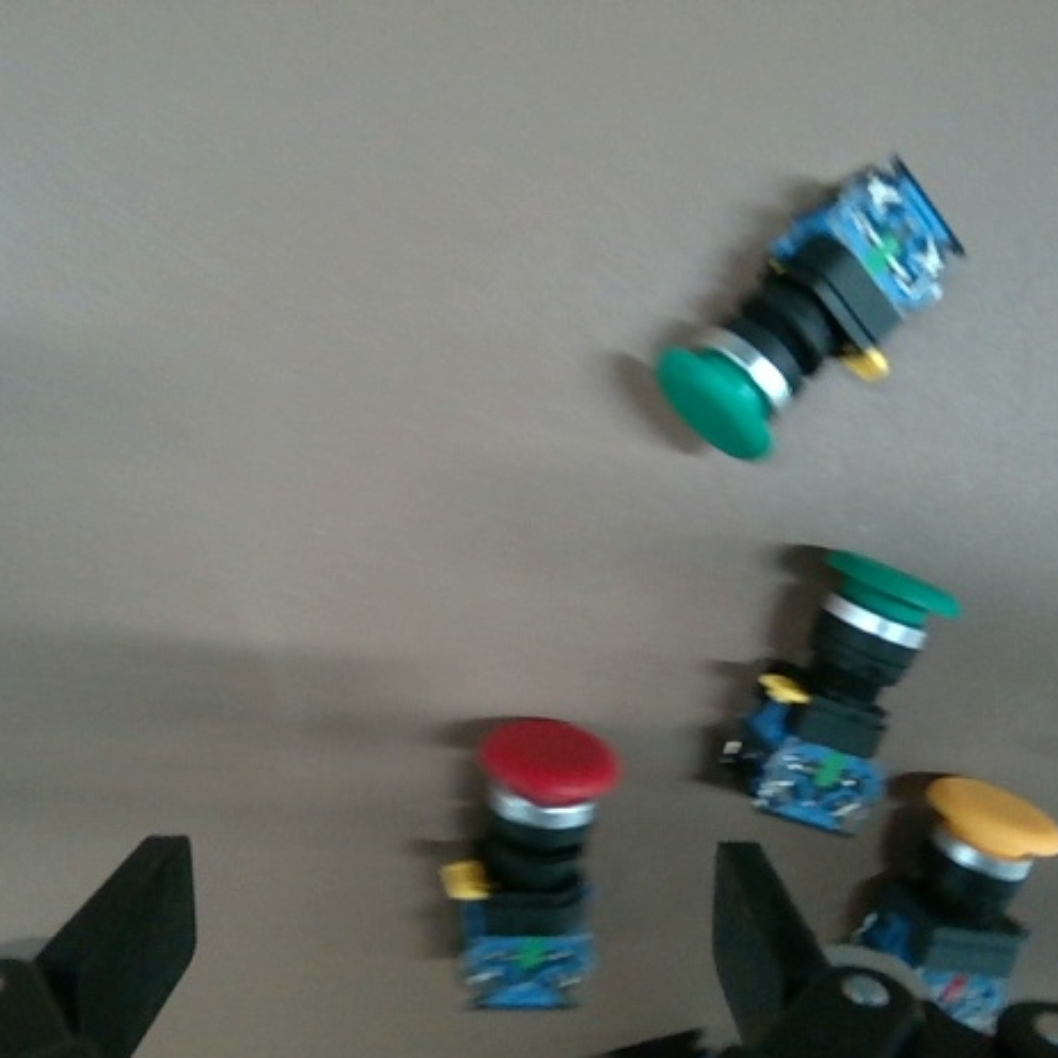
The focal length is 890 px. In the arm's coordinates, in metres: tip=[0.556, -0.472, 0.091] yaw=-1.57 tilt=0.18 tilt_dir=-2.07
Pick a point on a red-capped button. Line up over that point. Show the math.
Red-capped button: at (546, 761)
Spot straight below the gripper: (423, 717)
Offset right in the picture ≈ 0.032 m
Offset up in the picture ≈ -0.007 m
Picture right, in the arm's axes = (cos(yaw), sin(yaw)) = (cos(-1.57), sin(-1.57)) = (0.001, -1.000)
Picture up, in the arm's axes = (-sin(yaw), cos(yaw)) = (1.000, 0.001)
Move = offset right × picture right + offset up × picture up = 0.032 × (0.001, -1.000) + (-0.007) × (1.000, 0.001) = (-0.007, -0.032) m
New position = tip + move = (0.556, -0.472) + (-0.007, -0.032) = (0.549, -0.504) m
Length of the move = √((-0.007)² + (-0.032)²) = 0.033 m
Lined up before the move (within 0.02 m)? 0.033 ≥ 0.02, so no
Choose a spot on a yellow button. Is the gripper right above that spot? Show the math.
Yellow button: at (990, 818)
Spot straight below the gripper: (423, 717)
Offset right in the picture ≈ 0.168 m
Offset up in the picture ≈ -0.036 m
Picture right, in the arm's axes = (cos(yaw), sin(yaw)) = (cos(-1.57), sin(-1.57)) = (0.001, -1.000)
Picture up, in the arm's axes = (-sin(yaw), cos(yaw)) = (1.000, 0.001)
Move = offset right × picture right + offset up × picture up = 0.168 × (0.001, -1.000) + (-0.036) × (1.000, 0.001) = (-0.036, -0.168) m
New position = tip + move = (0.556, -0.472) + (-0.036, -0.168) = (0.520, -0.640) m
Length of the move = √((-0.036)² + (-0.168)²) = 0.172 m
Lined up (within 0.02 m)? 0.172 ≥ 0.02, so no
